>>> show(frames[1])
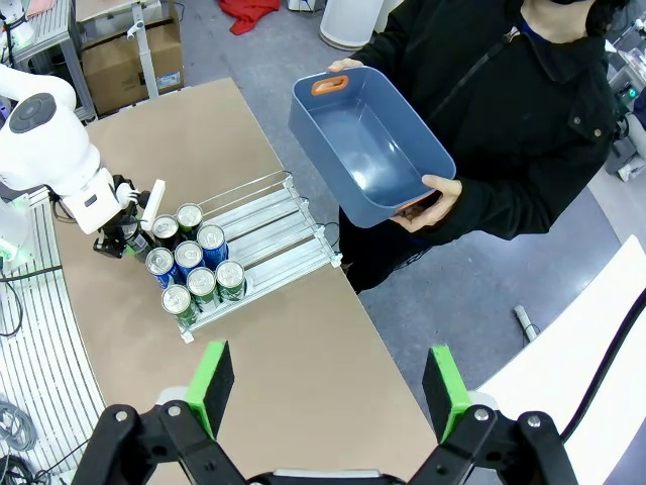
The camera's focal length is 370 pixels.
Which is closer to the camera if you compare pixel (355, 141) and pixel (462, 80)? pixel (462, 80)
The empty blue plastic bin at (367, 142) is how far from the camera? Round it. 27 inches
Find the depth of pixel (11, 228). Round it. 29 inches
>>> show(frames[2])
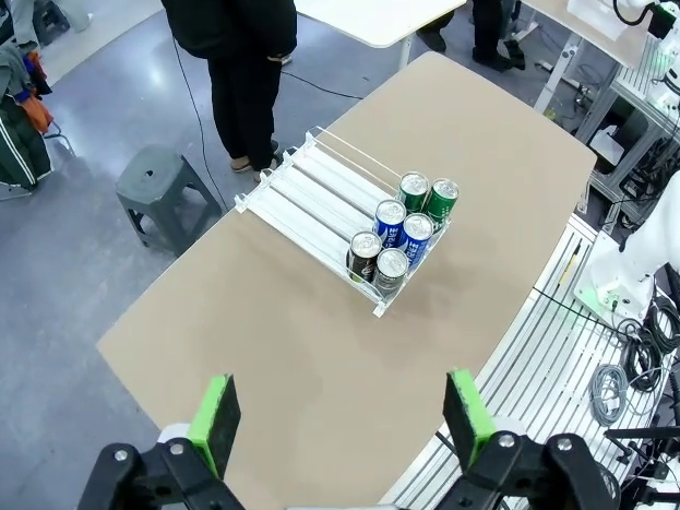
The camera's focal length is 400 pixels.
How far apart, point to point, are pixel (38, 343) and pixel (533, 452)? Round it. 84 inches
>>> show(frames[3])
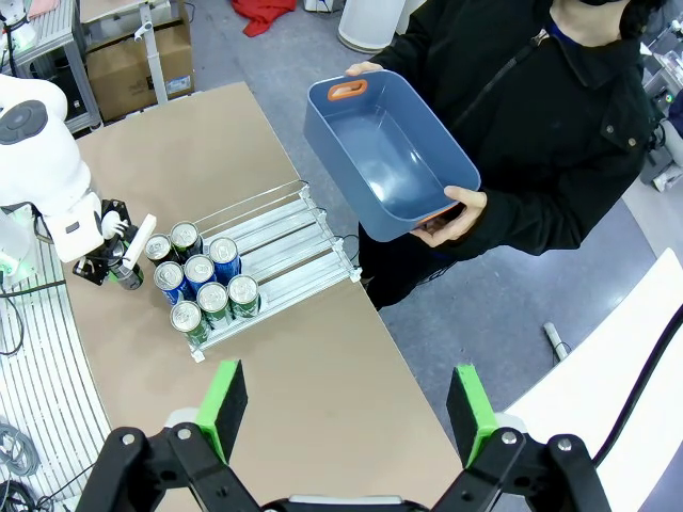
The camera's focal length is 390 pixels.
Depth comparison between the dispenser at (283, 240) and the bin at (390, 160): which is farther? the dispenser
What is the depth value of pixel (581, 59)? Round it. 18 inches
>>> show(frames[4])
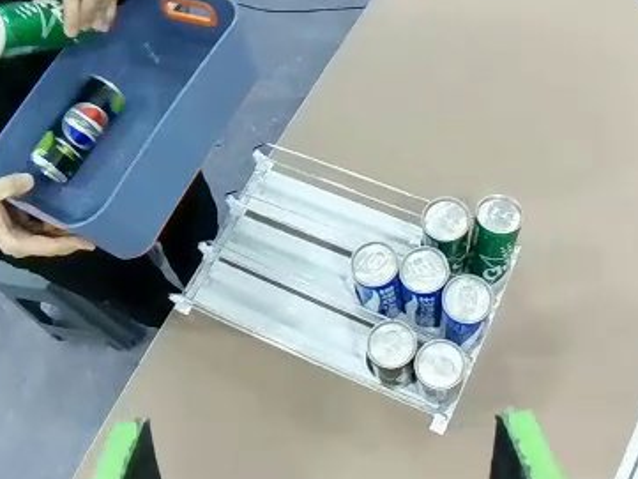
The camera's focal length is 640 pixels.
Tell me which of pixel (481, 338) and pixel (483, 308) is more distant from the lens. pixel (481, 338)
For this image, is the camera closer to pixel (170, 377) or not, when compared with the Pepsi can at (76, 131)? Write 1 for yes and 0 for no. 0
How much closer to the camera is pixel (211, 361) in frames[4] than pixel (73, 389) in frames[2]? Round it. 25 inches
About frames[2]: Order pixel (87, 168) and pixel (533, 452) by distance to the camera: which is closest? pixel (533, 452)
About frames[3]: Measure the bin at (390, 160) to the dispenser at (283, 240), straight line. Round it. 11 inches
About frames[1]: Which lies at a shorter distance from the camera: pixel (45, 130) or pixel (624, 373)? pixel (45, 130)
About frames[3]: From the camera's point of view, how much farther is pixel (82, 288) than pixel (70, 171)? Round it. 13 inches
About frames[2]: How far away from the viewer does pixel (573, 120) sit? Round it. 87 inches
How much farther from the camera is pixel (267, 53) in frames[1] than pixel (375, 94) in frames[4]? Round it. 53 inches
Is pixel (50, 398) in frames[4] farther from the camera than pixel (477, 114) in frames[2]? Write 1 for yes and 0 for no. 1
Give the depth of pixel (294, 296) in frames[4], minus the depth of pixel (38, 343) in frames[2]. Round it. -28 inches
